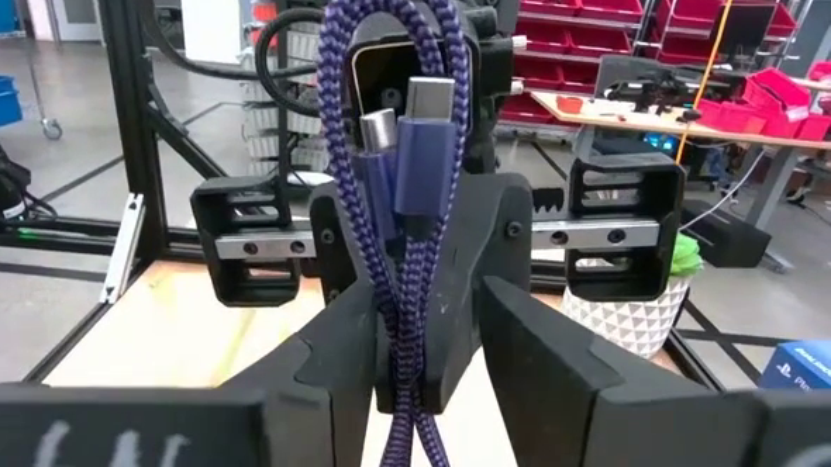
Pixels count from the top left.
**In the gripper frame, what is the left/right and up/down move toward the blue controller box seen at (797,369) (centimetres)?**
Move 27.6cm to the right and 15.2cm down to align with the blue controller box.

**Distance between end-effector fingertips and the connector seen at (426,159) (centimetres)?**
3.9cm away.

**Would the hand remain short of the blue controller box following a 30cm forward move along its axis?**
no

